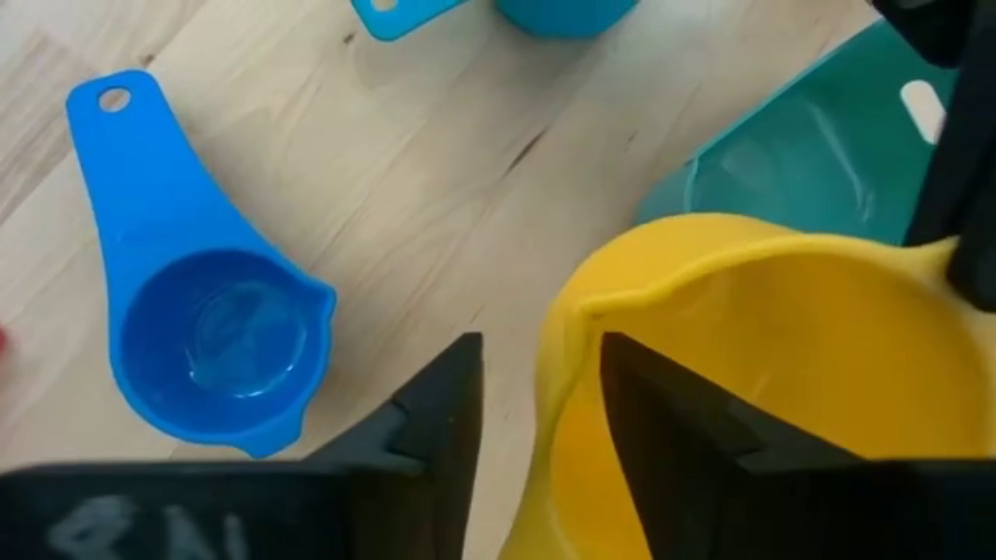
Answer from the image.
[request] How far should I advance the hand so its fingertips are level with the teal basket at (810, 139) in inches? Just the number.
[reply] 6.8
[request] Which direction and how far sideways to align the fingertips with the blue cup at (210, 335) in inches? Just the number. Use signs: + is right.
[reply] -4.6
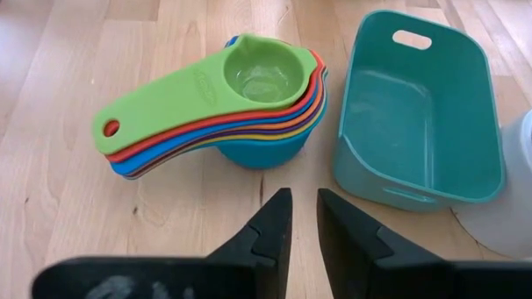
[request] How far should I advance the hand so its fingertips are level with the empty teal basket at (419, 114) in inches? Just the number.
[reply] 6.4
[request] Which direction and how far sideways to align the fingertips with the empty teal basket in inches? Just the number. Use signs: + is right.
[reply] 4.8
